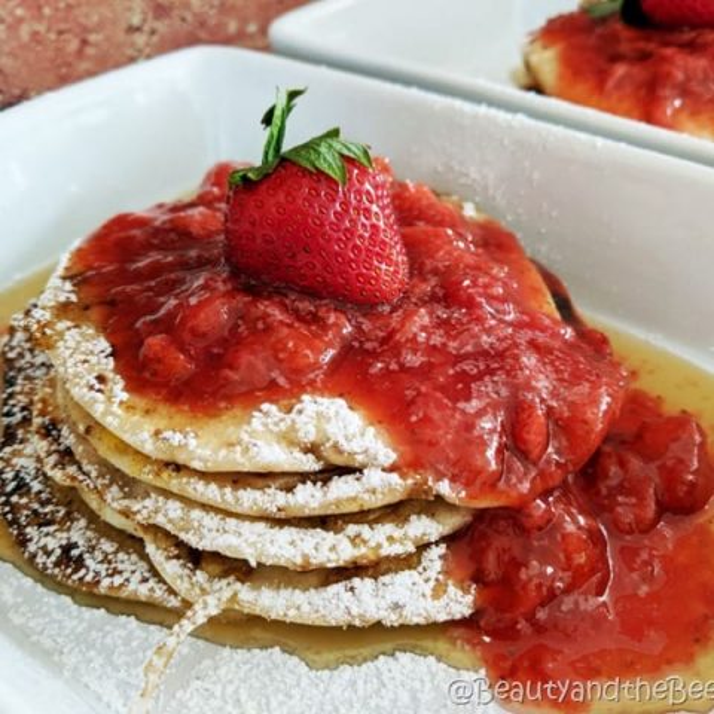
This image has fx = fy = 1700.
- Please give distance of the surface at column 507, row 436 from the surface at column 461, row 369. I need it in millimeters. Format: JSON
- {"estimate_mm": 15}
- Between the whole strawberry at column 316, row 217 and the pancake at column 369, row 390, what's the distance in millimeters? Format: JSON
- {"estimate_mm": 35}
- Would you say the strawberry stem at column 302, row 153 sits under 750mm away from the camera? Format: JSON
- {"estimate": true}
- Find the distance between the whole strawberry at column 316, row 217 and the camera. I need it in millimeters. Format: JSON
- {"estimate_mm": 321}
